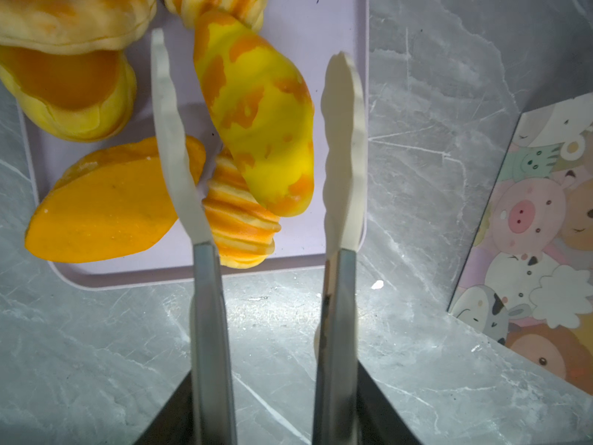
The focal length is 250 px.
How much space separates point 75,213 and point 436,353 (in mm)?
359

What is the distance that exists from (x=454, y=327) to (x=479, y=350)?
1.82 inches

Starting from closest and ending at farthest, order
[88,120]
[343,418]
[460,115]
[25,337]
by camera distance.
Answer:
[343,418] < [88,120] < [25,337] < [460,115]

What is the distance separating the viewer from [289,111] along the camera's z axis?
0.138 meters

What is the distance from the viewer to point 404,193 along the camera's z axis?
0.839 ft

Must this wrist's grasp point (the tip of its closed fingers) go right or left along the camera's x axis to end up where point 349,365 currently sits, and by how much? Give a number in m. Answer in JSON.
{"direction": "right", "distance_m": 0.023}

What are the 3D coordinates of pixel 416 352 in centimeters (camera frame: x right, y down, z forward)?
(13.0, 13.4, 28.2)

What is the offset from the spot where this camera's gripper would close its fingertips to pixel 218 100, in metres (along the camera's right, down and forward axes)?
(-0.039, -0.119, 0.050)

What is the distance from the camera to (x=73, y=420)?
21.0 cm

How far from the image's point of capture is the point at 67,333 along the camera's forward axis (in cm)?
20.1

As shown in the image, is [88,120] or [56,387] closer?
[88,120]

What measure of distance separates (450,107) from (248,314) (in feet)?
0.895

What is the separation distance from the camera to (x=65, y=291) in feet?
0.646

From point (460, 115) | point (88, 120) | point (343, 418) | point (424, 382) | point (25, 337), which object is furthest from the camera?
point (424, 382)

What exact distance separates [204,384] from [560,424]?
19.65 inches

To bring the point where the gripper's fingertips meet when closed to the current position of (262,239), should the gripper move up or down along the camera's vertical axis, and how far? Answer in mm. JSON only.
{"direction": "up", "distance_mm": 39}

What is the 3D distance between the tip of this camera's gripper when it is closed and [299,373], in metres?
0.187

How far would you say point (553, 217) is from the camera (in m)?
0.220

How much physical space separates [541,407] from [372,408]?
0.423m

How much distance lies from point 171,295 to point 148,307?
22mm

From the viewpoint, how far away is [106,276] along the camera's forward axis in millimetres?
199

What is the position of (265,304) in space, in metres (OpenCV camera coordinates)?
(-0.032, 0.074, 0.237)

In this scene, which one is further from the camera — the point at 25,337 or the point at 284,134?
the point at 25,337

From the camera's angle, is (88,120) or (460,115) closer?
(88,120)

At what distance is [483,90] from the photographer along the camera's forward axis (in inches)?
10.28

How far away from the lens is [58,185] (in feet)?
0.468

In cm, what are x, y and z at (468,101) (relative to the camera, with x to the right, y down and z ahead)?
(16.8, -11.1, 25.9)
